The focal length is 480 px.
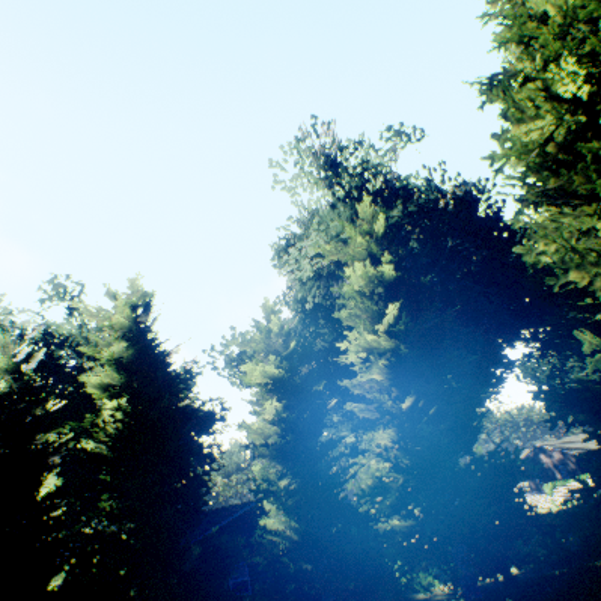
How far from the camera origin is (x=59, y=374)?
1386 inches

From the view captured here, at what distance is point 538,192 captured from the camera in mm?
18862

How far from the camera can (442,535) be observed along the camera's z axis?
1586cm

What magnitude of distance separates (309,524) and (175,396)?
6.81 metres

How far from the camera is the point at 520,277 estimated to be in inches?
1363

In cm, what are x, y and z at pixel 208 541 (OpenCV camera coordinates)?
(-343, 903, 1689)

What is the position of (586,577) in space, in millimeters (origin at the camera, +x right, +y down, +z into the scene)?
(9792, 9523, 15083)

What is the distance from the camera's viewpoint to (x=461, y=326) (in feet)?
109

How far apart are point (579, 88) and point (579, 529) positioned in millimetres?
17235

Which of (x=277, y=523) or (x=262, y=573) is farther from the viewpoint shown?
(x=262, y=573)

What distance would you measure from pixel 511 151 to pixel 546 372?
4028cm

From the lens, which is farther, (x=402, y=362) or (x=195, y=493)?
(x=402, y=362)

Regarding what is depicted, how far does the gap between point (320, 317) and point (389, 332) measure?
37.4 ft

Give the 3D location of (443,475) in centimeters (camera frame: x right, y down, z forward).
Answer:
(512, 634, 1643)

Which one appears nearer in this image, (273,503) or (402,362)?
(273,503)

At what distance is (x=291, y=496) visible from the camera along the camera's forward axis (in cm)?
1550

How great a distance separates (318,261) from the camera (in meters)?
25.6

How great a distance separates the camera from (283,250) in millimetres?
37252

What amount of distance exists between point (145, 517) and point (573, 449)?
2095 inches

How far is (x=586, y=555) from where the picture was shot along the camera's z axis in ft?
62.2

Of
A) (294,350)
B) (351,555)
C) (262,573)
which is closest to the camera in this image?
(351,555)

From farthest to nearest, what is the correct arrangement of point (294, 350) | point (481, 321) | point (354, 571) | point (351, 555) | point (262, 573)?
point (481, 321)
point (262, 573)
point (294, 350)
point (354, 571)
point (351, 555)

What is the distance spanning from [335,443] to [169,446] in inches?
227
